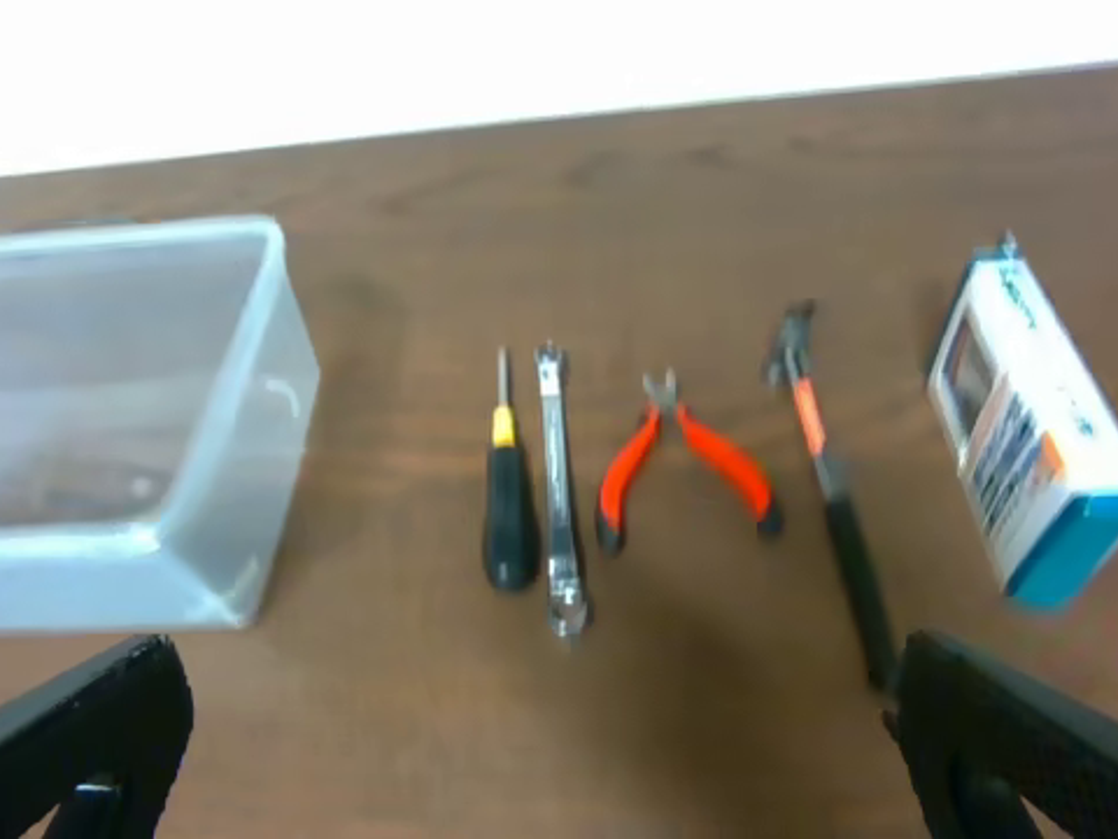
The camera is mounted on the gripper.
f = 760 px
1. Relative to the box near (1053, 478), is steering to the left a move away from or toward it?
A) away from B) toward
A
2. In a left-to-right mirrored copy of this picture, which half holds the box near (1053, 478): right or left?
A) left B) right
A
